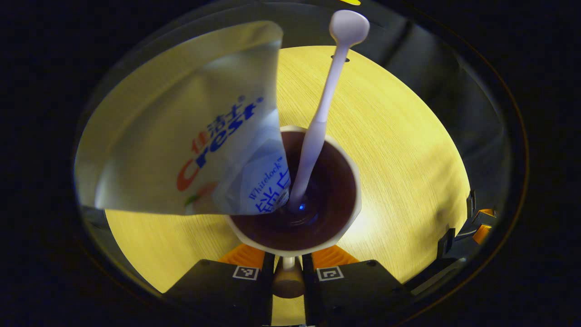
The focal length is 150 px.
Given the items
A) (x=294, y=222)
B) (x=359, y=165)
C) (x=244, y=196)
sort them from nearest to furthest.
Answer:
(x=244, y=196)
(x=294, y=222)
(x=359, y=165)

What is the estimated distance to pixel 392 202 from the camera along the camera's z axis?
0.524 feet

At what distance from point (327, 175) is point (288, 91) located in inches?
8.24

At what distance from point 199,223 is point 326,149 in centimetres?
20.2

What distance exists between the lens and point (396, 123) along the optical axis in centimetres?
19.8

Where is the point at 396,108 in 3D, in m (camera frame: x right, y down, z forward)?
(0.207, -0.130, 0.206)

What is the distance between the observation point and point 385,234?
14.7 cm

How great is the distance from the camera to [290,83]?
24.1 cm

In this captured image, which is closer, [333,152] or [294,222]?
[333,152]

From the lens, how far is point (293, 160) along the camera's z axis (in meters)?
0.112

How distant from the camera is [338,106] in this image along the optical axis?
0.217 meters

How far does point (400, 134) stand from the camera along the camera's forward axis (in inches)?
7.52

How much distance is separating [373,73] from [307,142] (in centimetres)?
35.0

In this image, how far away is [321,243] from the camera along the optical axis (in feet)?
0.234

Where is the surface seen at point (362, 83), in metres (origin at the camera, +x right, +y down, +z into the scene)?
(0.153, -0.200, 0.231)

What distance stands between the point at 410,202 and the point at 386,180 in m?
0.059

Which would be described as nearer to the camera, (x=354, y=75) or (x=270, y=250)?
(x=270, y=250)

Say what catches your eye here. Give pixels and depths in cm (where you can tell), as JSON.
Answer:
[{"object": "toothbrush", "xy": [324, 100]}, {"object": "toothpaste", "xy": [190, 136]}, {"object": "cup", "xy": [346, 223], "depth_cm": 7.2}]
